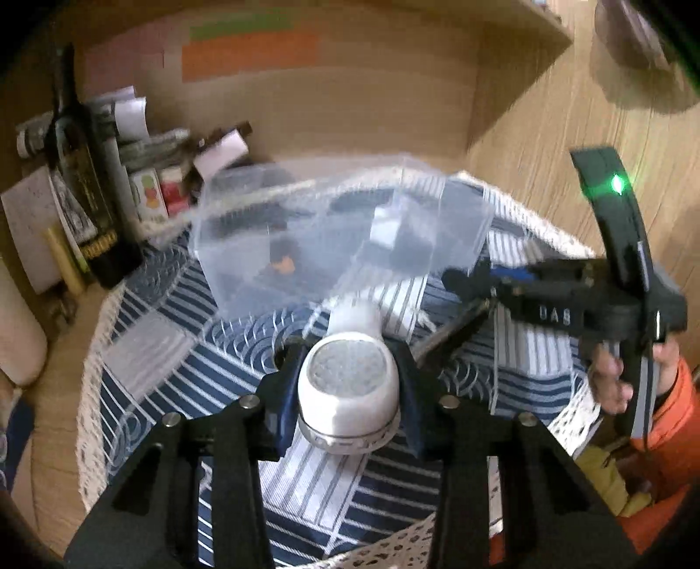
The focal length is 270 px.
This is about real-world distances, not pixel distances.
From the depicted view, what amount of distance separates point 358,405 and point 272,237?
116mm

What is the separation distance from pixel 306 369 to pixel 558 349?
0.708ft

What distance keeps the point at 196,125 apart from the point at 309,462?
16.91 inches

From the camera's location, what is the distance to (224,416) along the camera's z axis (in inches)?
2.58

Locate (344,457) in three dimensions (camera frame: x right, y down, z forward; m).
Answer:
(-0.003, 0.099, 0.129)

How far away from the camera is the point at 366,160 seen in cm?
31.7

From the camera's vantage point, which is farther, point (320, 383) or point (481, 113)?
point (481, 113)

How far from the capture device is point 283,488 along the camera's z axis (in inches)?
4.37

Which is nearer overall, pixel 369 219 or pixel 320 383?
pixel 320 383

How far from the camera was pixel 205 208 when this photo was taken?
0.199 m

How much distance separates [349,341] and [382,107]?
42.7 centimetres

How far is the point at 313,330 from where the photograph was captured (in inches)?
7.76

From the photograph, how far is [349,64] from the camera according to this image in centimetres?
31.8

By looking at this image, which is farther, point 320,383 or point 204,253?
point 204,253

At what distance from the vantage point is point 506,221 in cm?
36.7

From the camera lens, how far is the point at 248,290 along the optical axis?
0.599 feet

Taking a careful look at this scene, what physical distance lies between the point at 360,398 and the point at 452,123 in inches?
21.14

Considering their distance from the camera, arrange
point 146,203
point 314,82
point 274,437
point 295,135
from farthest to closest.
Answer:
point 295,135, point 314,82, point 146,203, point 274,437

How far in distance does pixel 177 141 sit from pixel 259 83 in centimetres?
16.0

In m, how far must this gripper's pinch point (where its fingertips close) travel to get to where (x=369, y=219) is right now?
0.094

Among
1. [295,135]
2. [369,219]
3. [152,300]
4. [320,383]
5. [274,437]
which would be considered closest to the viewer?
[274,437]

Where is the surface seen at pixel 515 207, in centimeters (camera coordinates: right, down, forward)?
(28.7, -13.0, 39.0)

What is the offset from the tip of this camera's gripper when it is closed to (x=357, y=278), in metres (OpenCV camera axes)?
(0.006, -0.038, 0.087)

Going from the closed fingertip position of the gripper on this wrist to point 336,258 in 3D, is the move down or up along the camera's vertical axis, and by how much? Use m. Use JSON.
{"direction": "up", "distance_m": 0.052}

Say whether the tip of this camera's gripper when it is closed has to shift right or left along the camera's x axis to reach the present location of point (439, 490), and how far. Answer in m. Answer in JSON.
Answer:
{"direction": "right", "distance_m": 0.050}

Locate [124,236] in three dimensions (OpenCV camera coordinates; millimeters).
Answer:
(-256, -52, 222)

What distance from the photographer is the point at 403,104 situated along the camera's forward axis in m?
0.389
